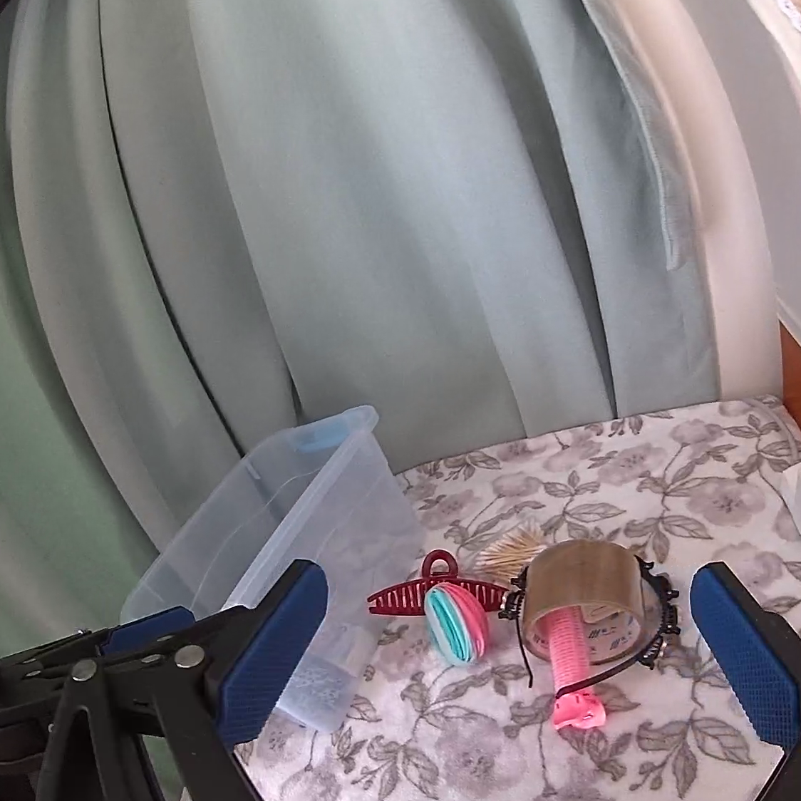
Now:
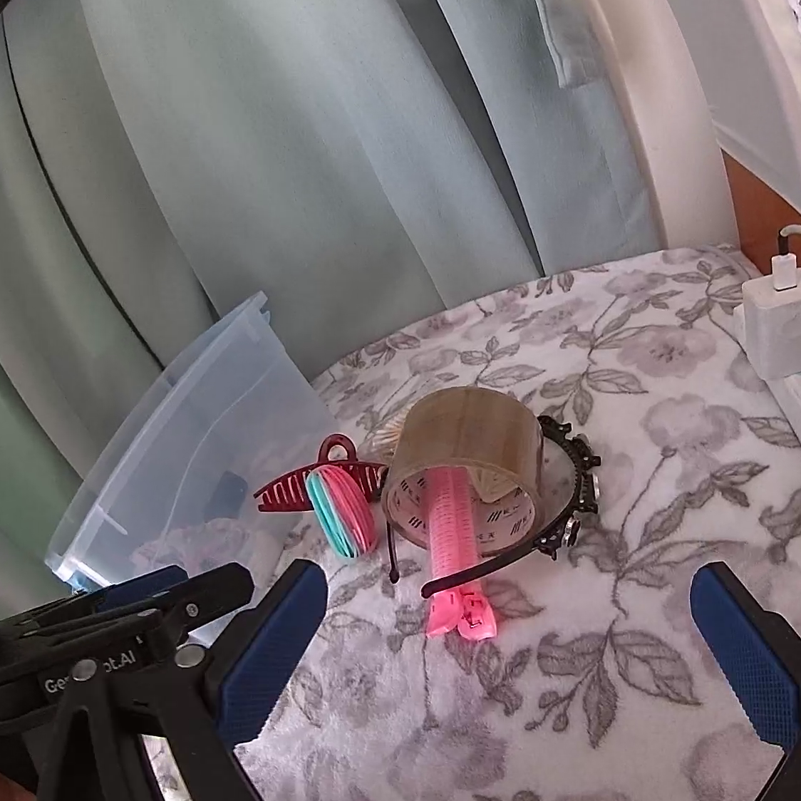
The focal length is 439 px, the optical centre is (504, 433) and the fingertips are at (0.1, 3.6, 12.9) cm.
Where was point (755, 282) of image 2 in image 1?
out of view
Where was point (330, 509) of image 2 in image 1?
[459, 624]
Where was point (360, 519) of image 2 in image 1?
[483, 633]
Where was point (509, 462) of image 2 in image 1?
[625, 602]
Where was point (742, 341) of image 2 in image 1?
[787, 499]
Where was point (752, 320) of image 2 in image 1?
out of view
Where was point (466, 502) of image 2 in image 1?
[578, 625]
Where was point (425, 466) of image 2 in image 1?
[564, 605]
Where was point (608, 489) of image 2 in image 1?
[685, 616]
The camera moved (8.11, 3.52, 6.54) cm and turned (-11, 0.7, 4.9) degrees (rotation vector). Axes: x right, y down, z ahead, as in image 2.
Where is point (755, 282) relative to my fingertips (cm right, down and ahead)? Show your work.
Same point in image 1: out of view, so can't triangulate
Estimated depth: about 19.1 cm
Right of the camera: about 13.0 cm
Down from the camera: about -7.9 cm
Offset = (right, down, depth) - fingertips = (13.0, -7.9, 19.1) - (0.1, 3.6, 12.9) = (12.9, -11.5, 6.2) cm
Is that point where the fingertips would close? no
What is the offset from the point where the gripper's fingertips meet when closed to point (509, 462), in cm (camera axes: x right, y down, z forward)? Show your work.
Same point in image 1: (625, 602)
Lens distortion: too large to triangulate
Estimated depth: about 20.5 cm
Right of the camera = (x - centre x) * depth / focal length = (509 - 504) * 20.5 / 439 = 0.2 cm
Down from the camera = (y - centre y) * depth / focal length = (462 - 433) * 20.5 / 439 = 1.4 cm
Offset = (right, down, depth) - fingertips = (0.2, 1.4, 20.5) - (0.1, 3.6, 12.9) = (0.1, -2.2, 7.6) cm
Is that point where the fingertips would close? no
